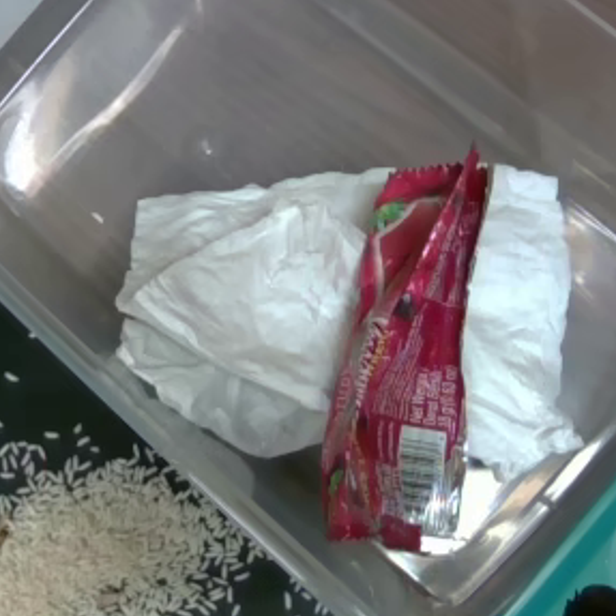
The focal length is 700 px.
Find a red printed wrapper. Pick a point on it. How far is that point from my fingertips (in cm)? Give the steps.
Where the fingertips would meet: pixel (227, 614), depth ≈ 9.5 cm
Red printed wrapper: pixel (396, 421), depth ≈ 24.0 cm
Forward = object depth − fingertip depth = 24.0 − 9.5 = 14.5 cm
Right of the fingertips ≈ 5.6 cm
Down from the fingertips ≈ -1.5 cm
Total distance = √(forward² + right² + down²) = √(14.5² + 5.6² + (-1.5)²) = 15.6 cm
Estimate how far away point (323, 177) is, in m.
0.28
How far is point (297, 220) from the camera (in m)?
0.24
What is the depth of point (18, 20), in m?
0.29
